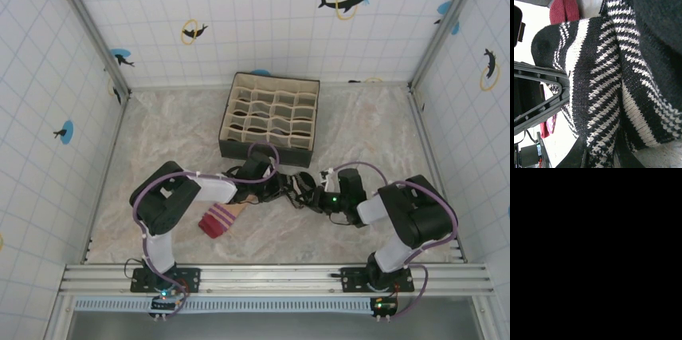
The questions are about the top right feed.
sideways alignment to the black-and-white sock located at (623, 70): Right: 1.3 centimetres.
